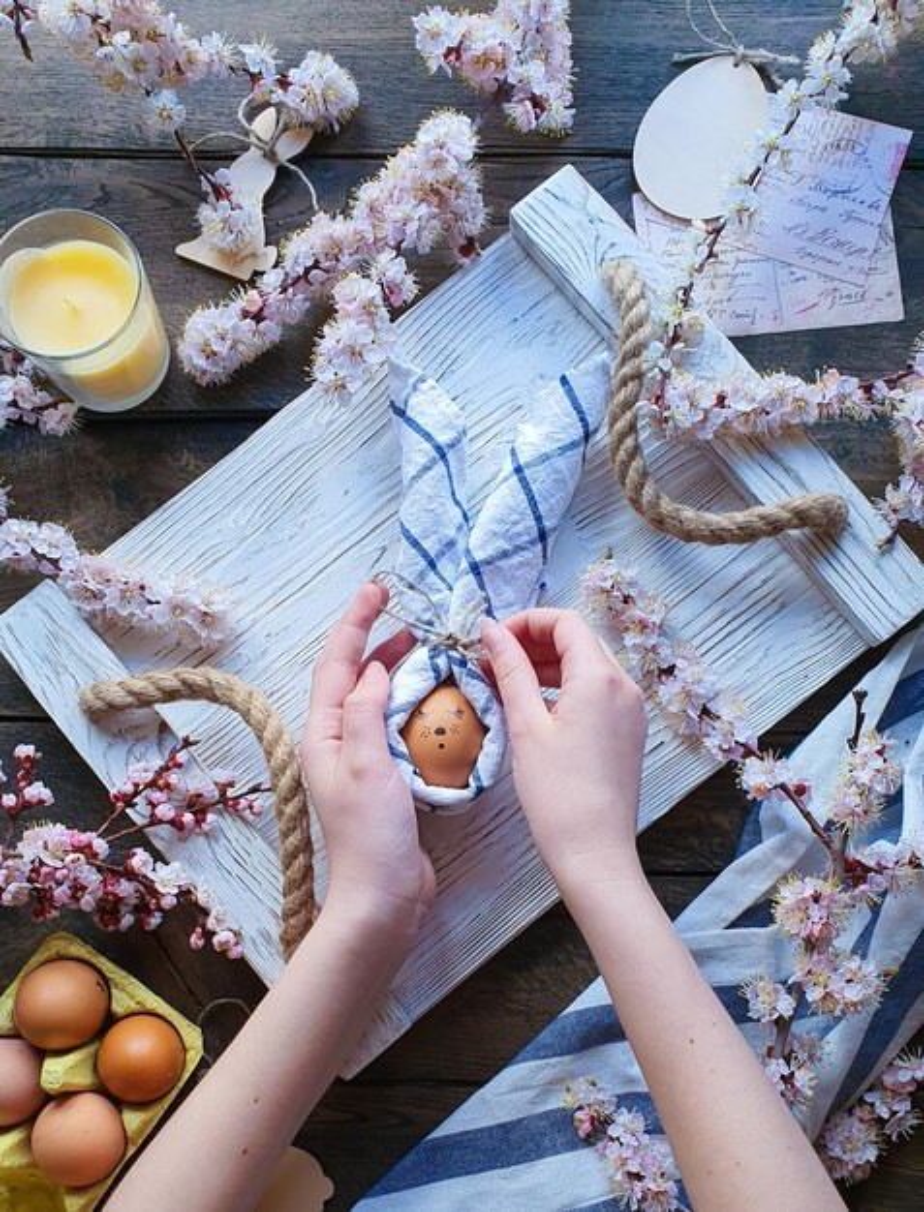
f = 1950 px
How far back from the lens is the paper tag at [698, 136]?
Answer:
107.2 cm
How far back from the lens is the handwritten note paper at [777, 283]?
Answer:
107.2 cm
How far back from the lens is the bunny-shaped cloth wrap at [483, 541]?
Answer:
100.1 cm
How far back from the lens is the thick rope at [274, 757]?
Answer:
99.5 cm
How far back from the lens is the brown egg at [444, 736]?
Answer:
96.0 cm
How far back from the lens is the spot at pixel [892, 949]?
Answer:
101.7 cm
